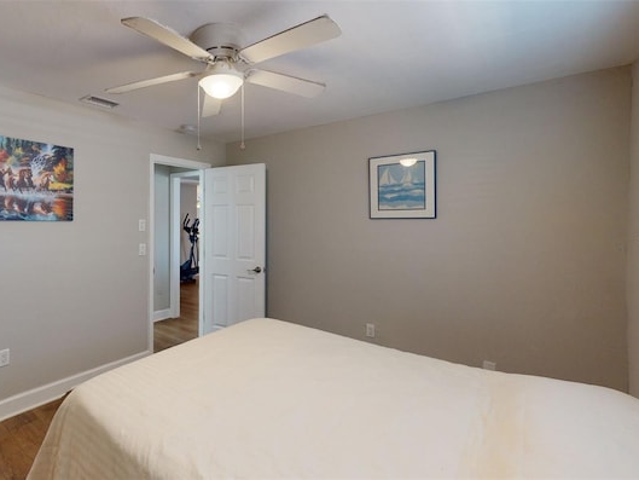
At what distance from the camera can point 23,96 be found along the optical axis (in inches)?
89.2

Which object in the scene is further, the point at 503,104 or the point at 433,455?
the point at 503,104

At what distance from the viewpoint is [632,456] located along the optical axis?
2.97 feet

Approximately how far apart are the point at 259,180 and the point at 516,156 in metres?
2.18

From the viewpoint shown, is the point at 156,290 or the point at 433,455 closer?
the point at 433,455

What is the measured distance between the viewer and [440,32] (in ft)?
5.64

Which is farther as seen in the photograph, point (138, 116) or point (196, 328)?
point (196, 328)

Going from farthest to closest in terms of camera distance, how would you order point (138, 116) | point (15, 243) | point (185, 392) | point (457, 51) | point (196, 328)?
point (196, 328), point (138, 116), point (15, 243), point (457, 51), point (185, 392)

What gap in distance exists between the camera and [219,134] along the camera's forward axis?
3.54 m

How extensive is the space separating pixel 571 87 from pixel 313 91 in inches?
66.3

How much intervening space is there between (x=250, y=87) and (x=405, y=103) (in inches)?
47.5

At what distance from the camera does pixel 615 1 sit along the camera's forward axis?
1.55 metres

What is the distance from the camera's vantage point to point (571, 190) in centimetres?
230

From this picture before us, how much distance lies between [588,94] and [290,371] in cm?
242

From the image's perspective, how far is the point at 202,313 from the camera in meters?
3.75

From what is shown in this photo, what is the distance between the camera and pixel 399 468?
0.91 meters

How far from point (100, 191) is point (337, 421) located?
2722 mm

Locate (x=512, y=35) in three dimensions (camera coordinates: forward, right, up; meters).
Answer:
(1.78, 0.95, 1.02)

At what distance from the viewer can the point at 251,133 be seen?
11.5 feet

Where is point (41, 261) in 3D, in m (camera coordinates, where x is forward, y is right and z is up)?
(2.41, -2.10, -0.16)

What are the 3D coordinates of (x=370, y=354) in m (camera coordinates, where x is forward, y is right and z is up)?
(1.66, 0.24, -0.55)

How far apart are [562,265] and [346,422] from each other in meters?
1.97

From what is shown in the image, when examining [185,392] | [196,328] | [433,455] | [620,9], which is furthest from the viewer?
[196,328]
